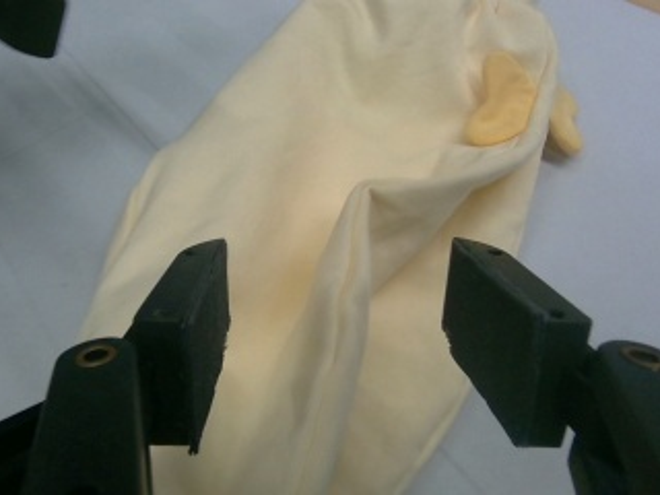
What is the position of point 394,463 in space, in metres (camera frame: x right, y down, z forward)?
(0.023, 0.077, 0.162)

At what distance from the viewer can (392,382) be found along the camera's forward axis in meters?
0.168

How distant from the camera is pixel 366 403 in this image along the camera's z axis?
6.51 inches

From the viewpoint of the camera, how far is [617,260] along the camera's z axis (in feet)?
0.687

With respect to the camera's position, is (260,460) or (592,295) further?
(592,295)

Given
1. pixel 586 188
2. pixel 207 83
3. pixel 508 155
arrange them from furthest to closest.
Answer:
pixel 207 83, pixel 586 188, pixel 508 155

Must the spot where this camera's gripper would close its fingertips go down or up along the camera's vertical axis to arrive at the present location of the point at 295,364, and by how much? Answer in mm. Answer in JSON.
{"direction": "down", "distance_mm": 37}

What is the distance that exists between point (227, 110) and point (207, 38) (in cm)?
10.5

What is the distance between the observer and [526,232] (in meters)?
0.215

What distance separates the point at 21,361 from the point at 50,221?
74 millimetres

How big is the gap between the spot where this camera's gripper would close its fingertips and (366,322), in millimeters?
63

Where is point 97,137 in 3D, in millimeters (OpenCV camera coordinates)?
(-135, -64, 250)

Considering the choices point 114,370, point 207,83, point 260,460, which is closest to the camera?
point 114,370

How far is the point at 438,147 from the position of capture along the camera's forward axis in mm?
224

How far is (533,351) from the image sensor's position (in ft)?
0.237

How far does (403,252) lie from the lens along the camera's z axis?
0.612ft

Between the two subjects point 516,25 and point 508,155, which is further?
point 516,25

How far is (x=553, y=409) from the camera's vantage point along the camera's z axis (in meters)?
0.073

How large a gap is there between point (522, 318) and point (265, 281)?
5.04 inches

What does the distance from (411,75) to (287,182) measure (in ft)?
0.288

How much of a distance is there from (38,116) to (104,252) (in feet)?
0.386

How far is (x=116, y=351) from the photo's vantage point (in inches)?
2.63

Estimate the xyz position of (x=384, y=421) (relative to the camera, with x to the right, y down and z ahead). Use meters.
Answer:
(0.020, 0.063, 0.164)

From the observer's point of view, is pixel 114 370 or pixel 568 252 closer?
pixel 114 370

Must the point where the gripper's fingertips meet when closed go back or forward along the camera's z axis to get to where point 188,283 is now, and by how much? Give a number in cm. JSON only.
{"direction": "back", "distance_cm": 3.2}

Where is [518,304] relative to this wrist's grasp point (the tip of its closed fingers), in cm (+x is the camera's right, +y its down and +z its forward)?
(3.1, 0.3, -3.7)

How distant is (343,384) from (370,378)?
11 millimetres
